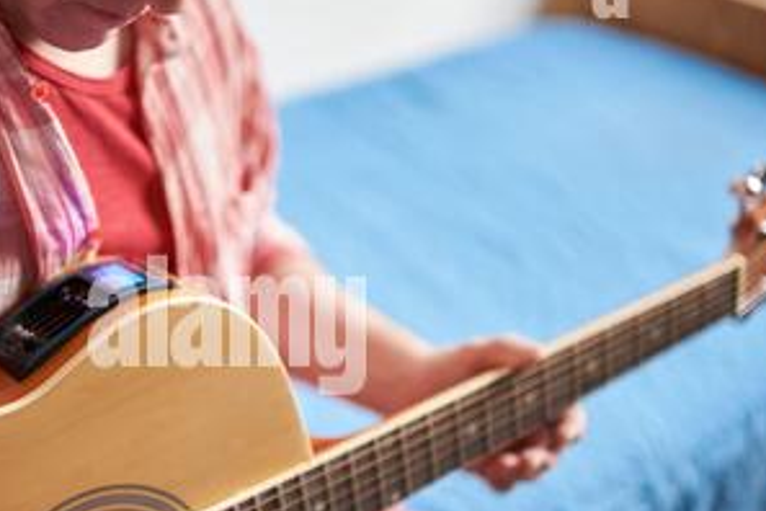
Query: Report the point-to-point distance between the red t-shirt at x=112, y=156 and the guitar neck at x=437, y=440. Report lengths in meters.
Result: The distance is about 0.30 m.
